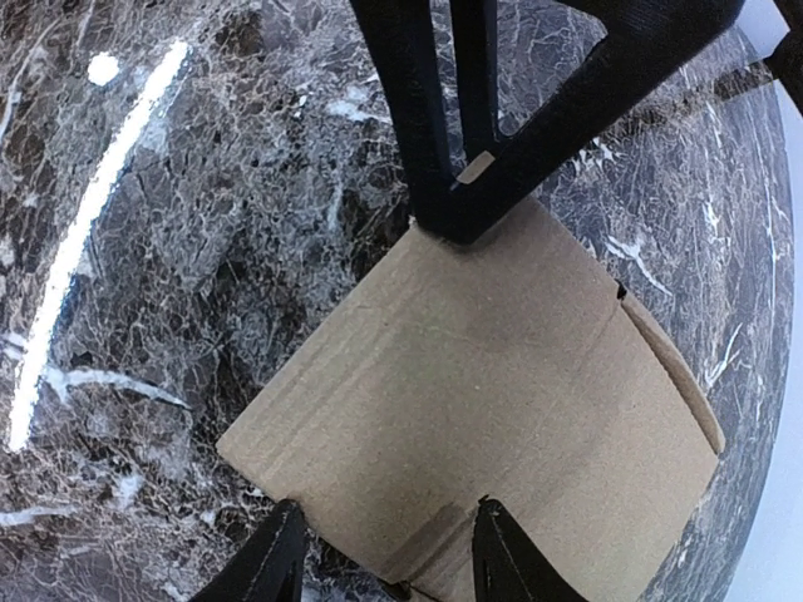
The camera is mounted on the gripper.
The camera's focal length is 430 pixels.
* **the plain brown paper box at (492, 370) up/down from approach axis (gripper frame):** Up by 0.03 m.
* **left or right the plain brown paper box at (492, 370):** Right.
